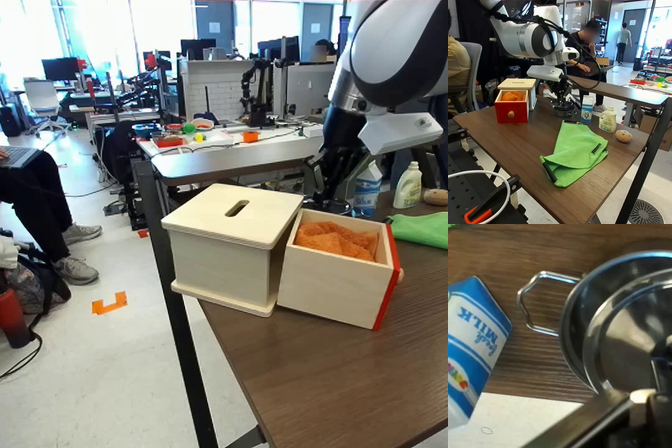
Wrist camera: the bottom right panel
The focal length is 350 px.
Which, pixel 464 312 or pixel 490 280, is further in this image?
pixel 490 280

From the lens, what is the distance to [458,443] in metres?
1.345

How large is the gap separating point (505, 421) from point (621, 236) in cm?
109.6

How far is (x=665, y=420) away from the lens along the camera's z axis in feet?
0.335

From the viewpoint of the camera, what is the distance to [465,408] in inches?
6.74

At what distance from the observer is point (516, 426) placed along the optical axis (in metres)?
1.224

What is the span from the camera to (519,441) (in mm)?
1270

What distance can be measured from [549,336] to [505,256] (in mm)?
60

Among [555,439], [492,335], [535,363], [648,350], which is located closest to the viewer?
[555,439]

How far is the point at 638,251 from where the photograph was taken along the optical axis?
19.7 cm

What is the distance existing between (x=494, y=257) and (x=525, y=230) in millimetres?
25

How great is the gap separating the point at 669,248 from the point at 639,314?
0.163ft

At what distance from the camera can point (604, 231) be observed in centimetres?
19.5

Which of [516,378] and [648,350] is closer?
[648,350]

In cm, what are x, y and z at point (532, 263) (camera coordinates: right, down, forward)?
(-1.5, -4.2, 21.4)

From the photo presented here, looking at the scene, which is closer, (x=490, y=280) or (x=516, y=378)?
(x=490, y=280)

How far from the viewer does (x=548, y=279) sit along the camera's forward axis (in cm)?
21.9

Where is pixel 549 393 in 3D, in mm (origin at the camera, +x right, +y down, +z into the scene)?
(-7, 44, 277)

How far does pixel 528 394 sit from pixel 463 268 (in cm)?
10.6

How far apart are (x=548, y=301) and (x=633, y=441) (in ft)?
0.440

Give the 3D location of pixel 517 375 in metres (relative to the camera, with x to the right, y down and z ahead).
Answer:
(-0.030, 0.029, 0.270)

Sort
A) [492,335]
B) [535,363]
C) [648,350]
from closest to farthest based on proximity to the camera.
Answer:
[648,350] < [492,335] < [535,363]

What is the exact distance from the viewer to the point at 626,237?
0.638ft
